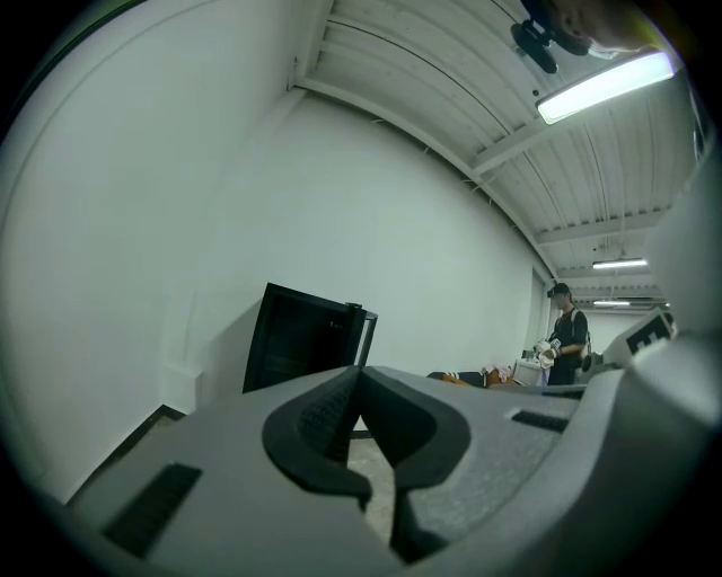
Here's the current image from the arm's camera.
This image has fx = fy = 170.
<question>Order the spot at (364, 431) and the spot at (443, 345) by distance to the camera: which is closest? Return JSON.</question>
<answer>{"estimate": "spot at (364, 431)"}</answer>
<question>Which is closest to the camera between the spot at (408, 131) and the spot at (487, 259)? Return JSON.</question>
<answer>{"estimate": "spot at (408, 131)"}</answer>
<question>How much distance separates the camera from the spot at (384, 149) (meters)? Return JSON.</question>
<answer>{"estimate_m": 1.26}</answer>
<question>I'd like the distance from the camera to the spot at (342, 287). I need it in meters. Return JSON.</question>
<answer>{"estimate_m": 1.07}</answer>
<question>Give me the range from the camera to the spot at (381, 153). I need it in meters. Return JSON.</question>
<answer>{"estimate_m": 1.25}</answer>
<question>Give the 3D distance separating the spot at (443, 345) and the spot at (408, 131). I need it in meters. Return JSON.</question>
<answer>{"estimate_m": 2.04}</answer>
